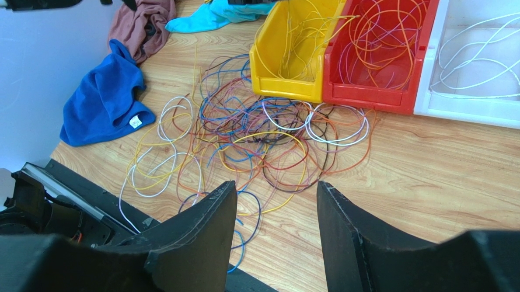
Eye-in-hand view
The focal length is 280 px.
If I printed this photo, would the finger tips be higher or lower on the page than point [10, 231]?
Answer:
The finger tips are higher in the photo.
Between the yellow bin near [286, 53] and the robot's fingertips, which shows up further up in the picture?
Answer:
In the picture, the yellow bin near [286, 53] appears further up.
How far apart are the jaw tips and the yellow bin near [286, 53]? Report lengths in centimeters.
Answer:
The distance from the fingertips to the yellow bin near [286, 53] is 39.1 centimetres.
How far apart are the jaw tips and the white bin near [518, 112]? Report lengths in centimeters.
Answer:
The distance from the fingertips to the white bin near [518, 112] is 29.9 centimetres.
